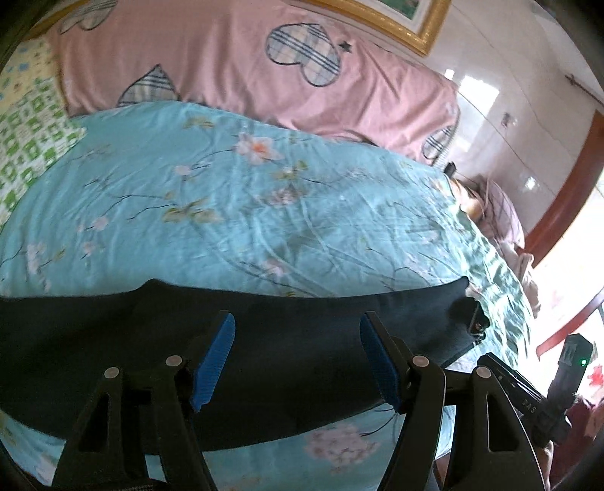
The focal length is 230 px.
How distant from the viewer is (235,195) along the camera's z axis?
35.6 cm

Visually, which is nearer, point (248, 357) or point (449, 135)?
point (248, 357)

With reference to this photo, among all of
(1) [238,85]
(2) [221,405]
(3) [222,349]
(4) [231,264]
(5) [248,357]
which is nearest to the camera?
(3) [222,349]

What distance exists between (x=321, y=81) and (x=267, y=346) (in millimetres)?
600

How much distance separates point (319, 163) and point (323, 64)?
0.943ft

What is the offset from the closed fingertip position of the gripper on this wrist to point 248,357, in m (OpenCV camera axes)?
(-0.044, 0.060, 0.064)

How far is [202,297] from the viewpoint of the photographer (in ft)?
0.680

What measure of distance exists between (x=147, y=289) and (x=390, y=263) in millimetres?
324

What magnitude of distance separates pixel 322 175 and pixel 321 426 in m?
0.422

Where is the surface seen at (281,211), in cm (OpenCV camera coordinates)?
(-2.5, -6.6, 36.1)

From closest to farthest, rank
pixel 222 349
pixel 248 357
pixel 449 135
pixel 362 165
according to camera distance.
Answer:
1. pixel 222 349
2. pixel 248 357
3. pixel 362 165
4. pixel 449 135

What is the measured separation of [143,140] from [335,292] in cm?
46.5

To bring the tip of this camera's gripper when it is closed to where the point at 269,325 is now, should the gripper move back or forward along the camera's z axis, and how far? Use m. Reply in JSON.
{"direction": "forward", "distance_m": 0.089}

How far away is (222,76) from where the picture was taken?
0.396 meters

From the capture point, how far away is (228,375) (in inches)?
7.06

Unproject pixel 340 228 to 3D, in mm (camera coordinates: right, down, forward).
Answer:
(69, -40, 361)

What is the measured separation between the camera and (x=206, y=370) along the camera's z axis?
2.90 inches

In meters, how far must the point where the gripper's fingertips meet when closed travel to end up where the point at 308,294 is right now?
0.144

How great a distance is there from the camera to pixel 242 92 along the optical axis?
44.5cm

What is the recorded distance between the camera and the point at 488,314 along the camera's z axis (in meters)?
0.308

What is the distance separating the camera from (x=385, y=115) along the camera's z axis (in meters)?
0.568

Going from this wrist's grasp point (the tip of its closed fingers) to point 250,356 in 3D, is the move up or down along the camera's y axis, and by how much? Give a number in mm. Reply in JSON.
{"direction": "down", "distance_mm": 60}

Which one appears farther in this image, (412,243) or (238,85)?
(238,85)

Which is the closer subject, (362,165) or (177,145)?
(177,145)

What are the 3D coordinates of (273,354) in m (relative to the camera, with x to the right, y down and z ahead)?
(-0.022, 0.094, 0.202)

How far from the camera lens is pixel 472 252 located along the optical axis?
1.433ft

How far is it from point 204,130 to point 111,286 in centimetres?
37.7
